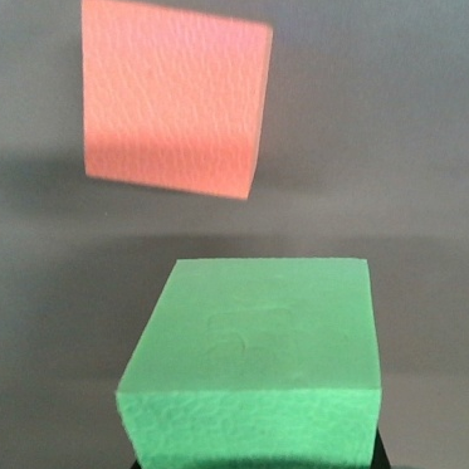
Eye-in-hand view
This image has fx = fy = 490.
How far off is the orange block near 175,111 from whoever took this picture, in centimeters? Don't use digits. Sixteen centimetres
Across, is the orange block near 175,111 bigger than 9.2 centimetres? Write 1 for yes and 0 for no. 0
the depth at the green block near 254,391, in centimeters? Don't use digits. Eleven centimetres
What's the distance between the green block near 254,391 and the orange block near 175,111, in centimeters? Don't use digits. Ten centimetres
